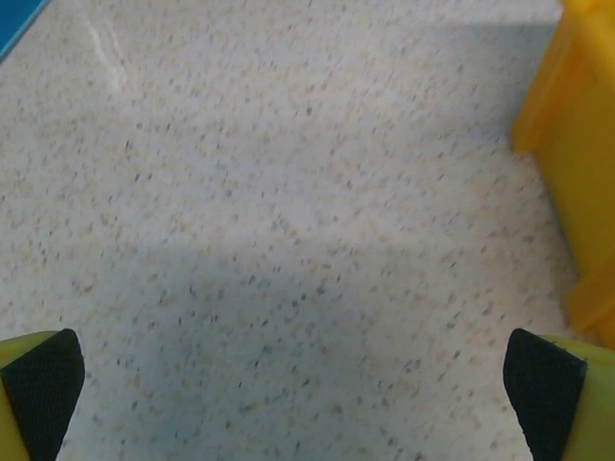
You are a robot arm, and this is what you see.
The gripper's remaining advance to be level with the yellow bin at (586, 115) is 0.099 metres.
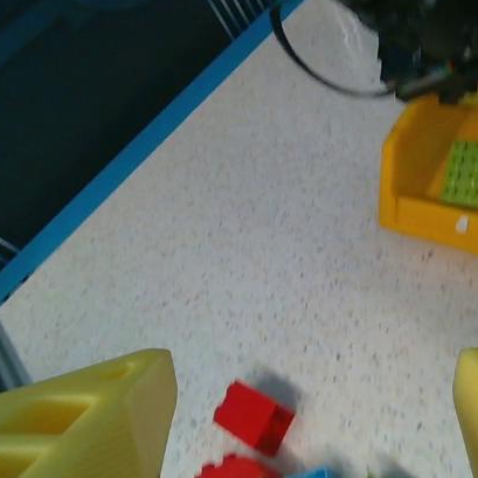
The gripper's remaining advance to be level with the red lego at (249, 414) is 0.140 metres.
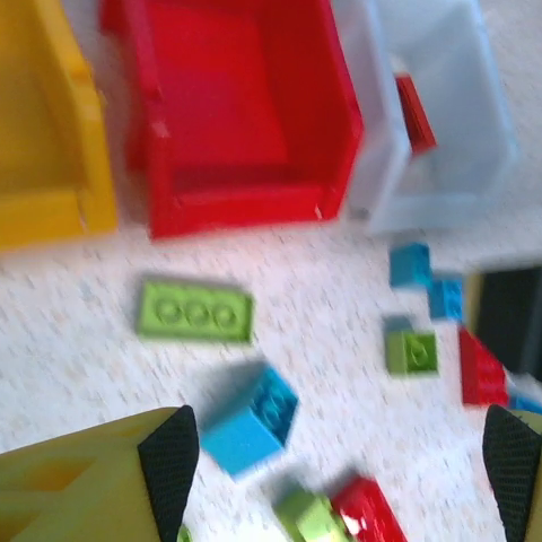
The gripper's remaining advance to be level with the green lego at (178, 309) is 0.145 metres.
